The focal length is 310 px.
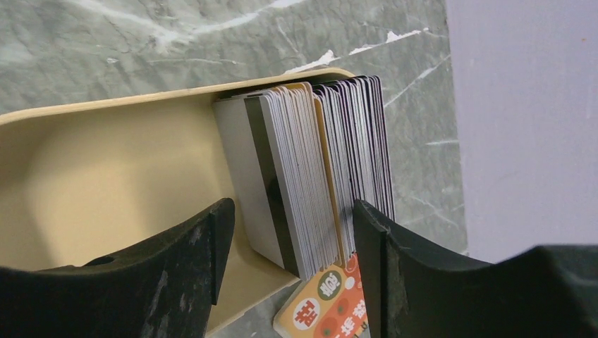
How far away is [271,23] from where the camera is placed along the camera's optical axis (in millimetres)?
179

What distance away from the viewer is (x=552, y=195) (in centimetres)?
29.6

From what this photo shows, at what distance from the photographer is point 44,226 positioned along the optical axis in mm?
124

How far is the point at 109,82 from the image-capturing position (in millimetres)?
133

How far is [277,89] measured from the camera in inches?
4.90

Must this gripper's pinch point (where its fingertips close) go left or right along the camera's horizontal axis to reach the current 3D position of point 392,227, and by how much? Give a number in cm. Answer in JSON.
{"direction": "right", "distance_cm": 3.5}

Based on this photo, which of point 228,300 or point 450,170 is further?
point 450,170

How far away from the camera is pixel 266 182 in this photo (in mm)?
140

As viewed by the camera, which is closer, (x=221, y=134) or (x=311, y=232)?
(x=311, y=232)

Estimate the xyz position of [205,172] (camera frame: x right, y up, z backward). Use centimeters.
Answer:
(-5.3, -0.3, -16.4)

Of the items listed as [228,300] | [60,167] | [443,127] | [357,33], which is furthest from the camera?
[443,127]

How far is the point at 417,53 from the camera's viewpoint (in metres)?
0.272

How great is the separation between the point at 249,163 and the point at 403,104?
172 millimetres

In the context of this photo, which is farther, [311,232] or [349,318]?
[349,318]

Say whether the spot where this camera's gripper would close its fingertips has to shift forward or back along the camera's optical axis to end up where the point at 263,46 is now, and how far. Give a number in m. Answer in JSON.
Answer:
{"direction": "forward", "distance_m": 0.028}

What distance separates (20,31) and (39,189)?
0.060m

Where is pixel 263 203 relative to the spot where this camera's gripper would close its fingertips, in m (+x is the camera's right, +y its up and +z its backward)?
(-0.014, 0.001, 0.000)

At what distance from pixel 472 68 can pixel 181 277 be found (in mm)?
322

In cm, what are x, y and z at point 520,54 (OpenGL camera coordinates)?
(19.1, 10.0, -26.8)

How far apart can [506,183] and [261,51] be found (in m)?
0.295

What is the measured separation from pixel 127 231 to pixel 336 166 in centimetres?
10.2

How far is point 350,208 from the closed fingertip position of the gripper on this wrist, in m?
0.028

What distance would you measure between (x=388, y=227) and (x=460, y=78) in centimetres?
27.4

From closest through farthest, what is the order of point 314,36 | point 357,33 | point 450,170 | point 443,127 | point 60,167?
point 60,167 < point 314,36 < point 357,33 < point 443,127 < point 450,170

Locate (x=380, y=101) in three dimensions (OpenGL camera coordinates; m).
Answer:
(0.038, 0.033, -0.155)

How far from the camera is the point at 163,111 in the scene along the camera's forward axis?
14.5 centimetres

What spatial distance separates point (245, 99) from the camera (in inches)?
5.17
